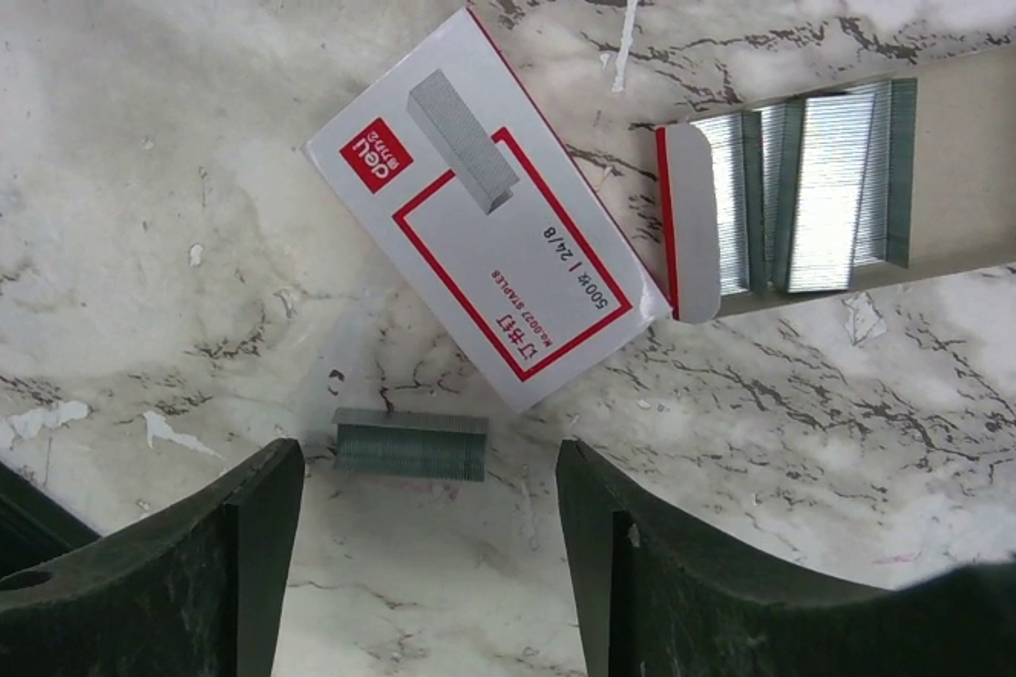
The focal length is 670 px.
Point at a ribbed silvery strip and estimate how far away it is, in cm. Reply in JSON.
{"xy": [440, 114], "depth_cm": 12.0}
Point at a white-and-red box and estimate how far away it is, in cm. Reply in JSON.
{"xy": [445, 164], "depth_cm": 12.3}
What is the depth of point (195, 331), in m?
0.148
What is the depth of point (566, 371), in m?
0.137
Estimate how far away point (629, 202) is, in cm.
13.5
